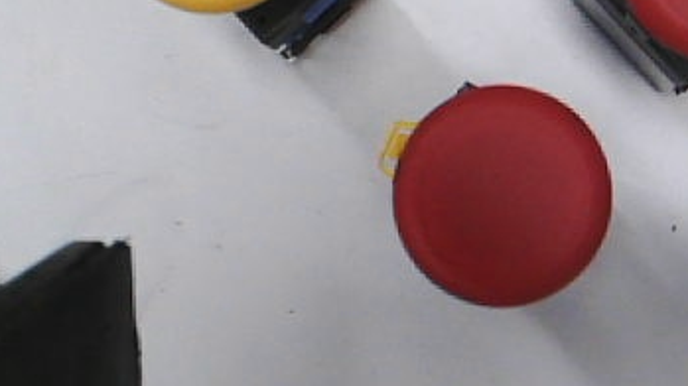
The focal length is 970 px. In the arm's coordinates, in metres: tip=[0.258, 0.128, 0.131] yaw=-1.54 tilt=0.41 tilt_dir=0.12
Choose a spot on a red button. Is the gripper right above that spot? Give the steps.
Red button: pixel (499, 186)
Spot straight below the gripper: (465, 287)
Gap right in the image ≈ 0.006 m
Gap up in the image ≈ 0.018 m
Image right, in the arm's axes = (cos(yaw), sin(yaw)) = (cos(-1.54), sin(-1.54)) = (0.031, -1.000)
Image up, in the arm's axes = (-sin(yaw), cos(yaw)) = (1.000, 0.031)
Move = gap right × image right + gap up × image up = 0.006 × (0.031, -1.000) + 0.018 × (1.000, 0.031) = (0.018, -0.005) m
Target = tip + move = (0.258, 0.128) + (0.018, -0.005) = (0.276, 0.123) m
Distance to move = √(0.018² + (-0.005)²) = 0.019 m
Lined up (within 0.02 m)? 0.019 < 0.02, so yes
